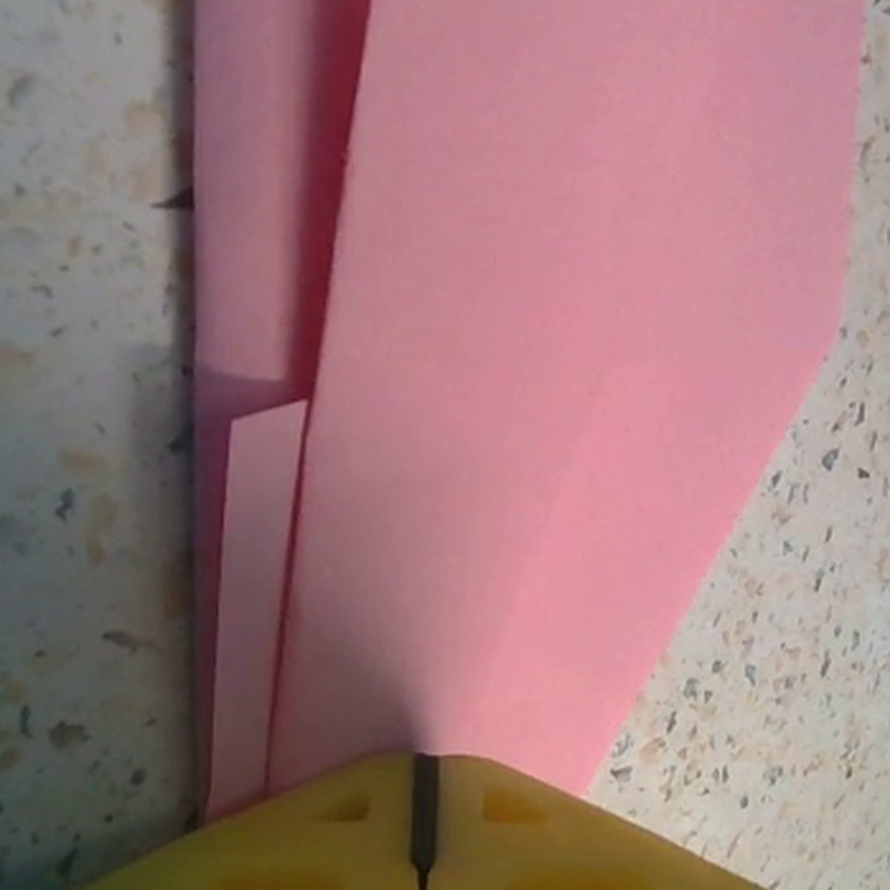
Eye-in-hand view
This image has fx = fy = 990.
I need to move sideways to line up with the pink paper at pixel (591, 253), and the move is 0.6 inches to the right.
Along the tool axis, the pink paper at pixel (591, 253) sits beyond the tool tip by 0.9 inches.
To be aimed dead at the pink paper at pixel (591, 253), I should move in my camera view up.
